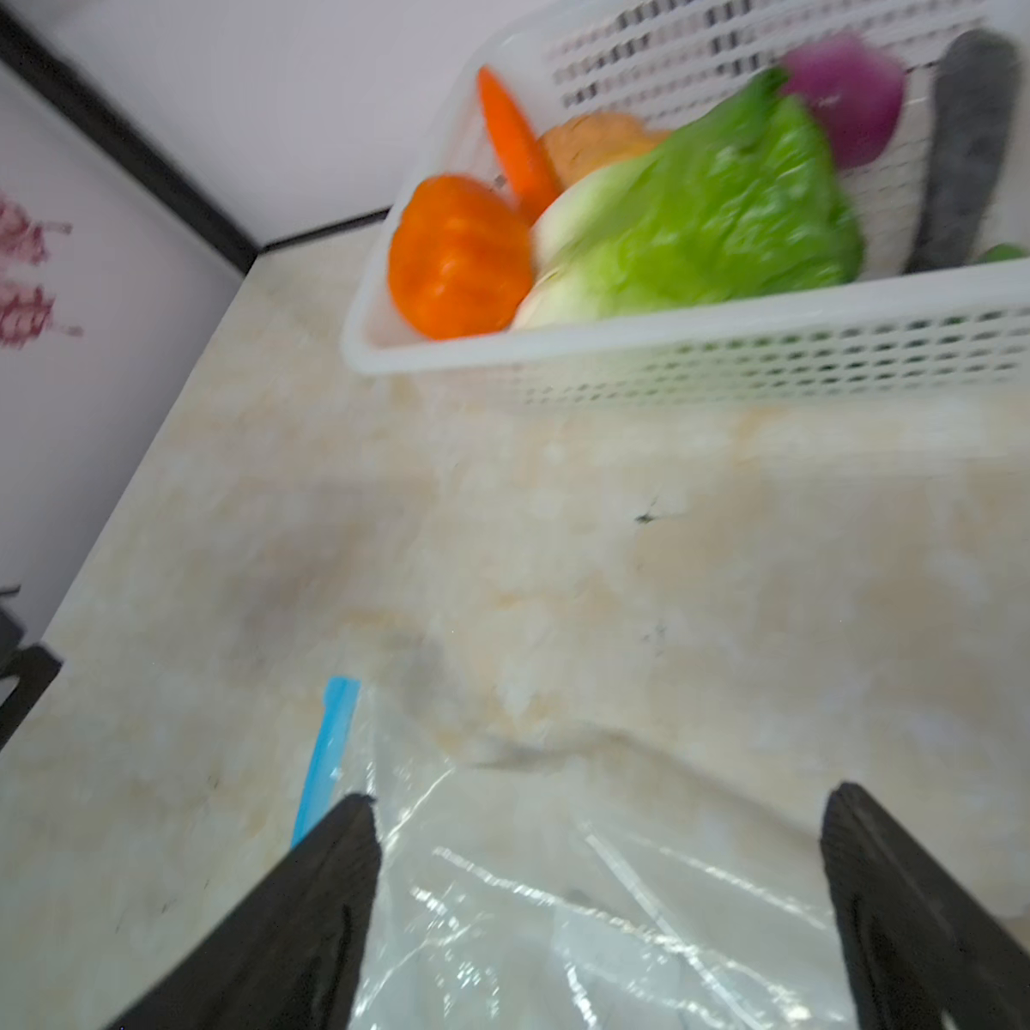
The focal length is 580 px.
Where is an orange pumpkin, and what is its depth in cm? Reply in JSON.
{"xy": [460, 248], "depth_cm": 26.4}
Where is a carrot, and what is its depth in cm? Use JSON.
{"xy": [523, 155], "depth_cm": 35.7}
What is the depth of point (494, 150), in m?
0.366
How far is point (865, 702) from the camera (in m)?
0.222
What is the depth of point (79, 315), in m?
0.570
